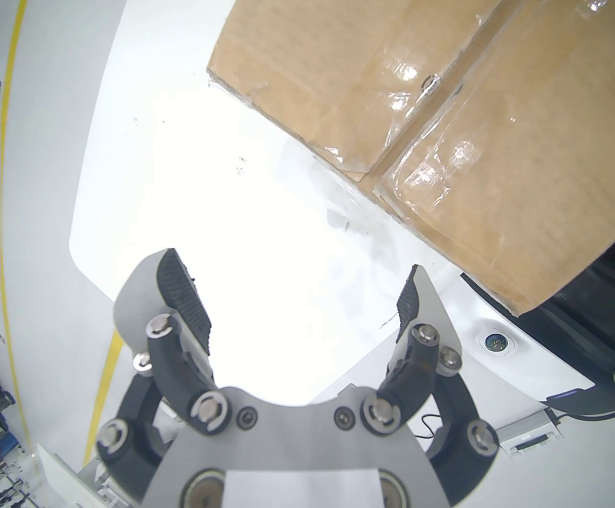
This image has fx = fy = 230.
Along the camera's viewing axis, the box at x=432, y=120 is eleven centimetres out.
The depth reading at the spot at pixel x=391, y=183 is twelve centimetres.
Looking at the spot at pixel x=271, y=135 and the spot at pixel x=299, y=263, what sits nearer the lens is the spot at pixel x=271, y=135.
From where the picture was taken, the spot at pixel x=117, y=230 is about forty-one centimetres away.
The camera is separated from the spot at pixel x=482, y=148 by eleven centimetres.
